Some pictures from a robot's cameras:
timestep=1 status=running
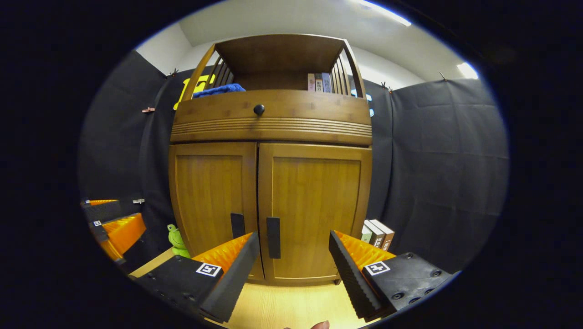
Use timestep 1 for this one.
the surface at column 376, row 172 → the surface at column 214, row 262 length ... 117.7 cm
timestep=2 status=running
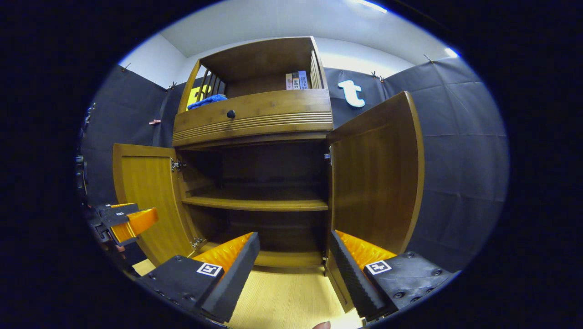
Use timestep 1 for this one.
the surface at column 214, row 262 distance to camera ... 7.6 cm
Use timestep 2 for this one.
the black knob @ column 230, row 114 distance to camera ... 37.3 cm
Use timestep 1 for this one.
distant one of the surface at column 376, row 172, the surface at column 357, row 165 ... The surface at column 376, row 172
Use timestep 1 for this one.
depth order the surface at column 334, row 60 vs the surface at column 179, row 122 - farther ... The surface at column 334, row 60
